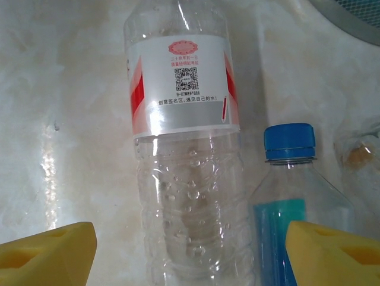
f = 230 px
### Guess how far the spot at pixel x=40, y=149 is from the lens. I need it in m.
Approximately 0.169 metres.

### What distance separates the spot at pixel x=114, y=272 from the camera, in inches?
Approximately 6.6 inches.

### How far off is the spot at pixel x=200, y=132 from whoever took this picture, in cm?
Approximately 11.5 centimetres.

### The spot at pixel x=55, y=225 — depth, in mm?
Approximately 167 millimetres.

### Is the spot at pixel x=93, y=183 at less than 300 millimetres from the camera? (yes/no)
Yes.

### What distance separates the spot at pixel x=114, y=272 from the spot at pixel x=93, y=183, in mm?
Approximately 66 millimetres.

